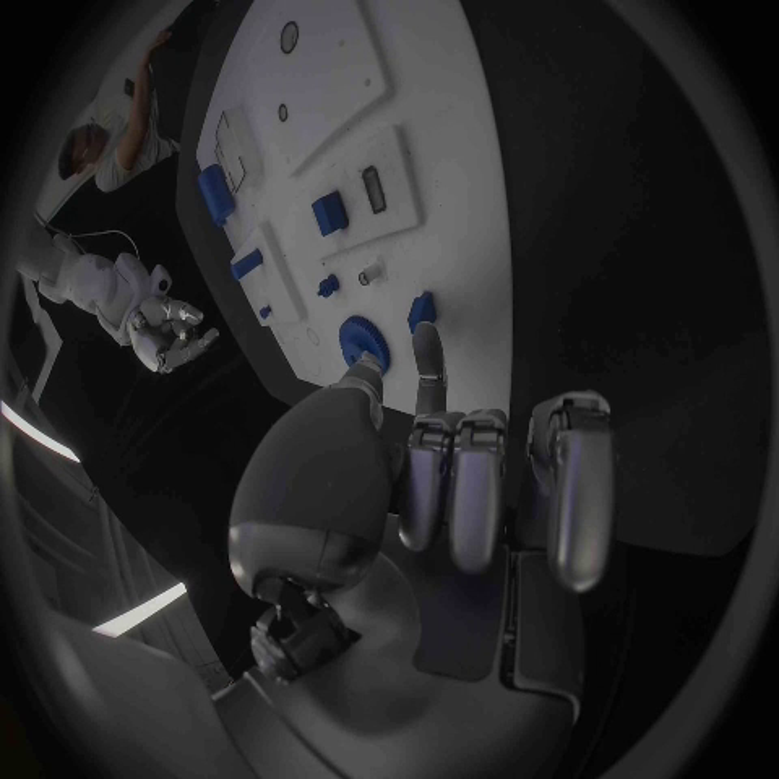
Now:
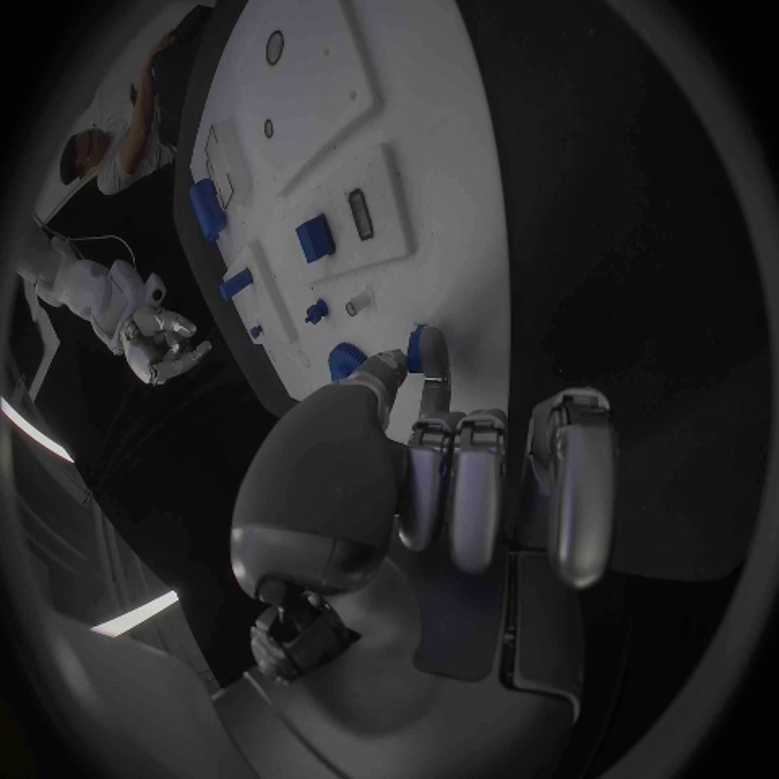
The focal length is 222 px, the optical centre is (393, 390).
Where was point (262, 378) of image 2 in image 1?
[268, 362]
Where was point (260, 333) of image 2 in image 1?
[269, 313]
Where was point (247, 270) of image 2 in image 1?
[257, 250]
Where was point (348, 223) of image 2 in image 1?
[361, 197]
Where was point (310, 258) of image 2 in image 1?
[325, 232]
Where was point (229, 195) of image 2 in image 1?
[241, 178]
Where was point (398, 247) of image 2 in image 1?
[409, 218]
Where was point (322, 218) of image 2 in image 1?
[336, 194]
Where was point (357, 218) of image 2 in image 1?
[371, 192]
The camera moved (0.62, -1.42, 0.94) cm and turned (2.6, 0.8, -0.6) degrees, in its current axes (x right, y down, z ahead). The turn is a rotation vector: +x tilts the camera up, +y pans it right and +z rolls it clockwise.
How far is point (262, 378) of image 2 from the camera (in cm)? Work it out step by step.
In image 1: (268, 362)
Lens distortion: too large to triangulate
Depth: about 52.5 cm
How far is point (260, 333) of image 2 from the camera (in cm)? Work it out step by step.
In image 1: (269, 313)
Lens distortion: too large to triangulate
Depth: about 29.6 cm
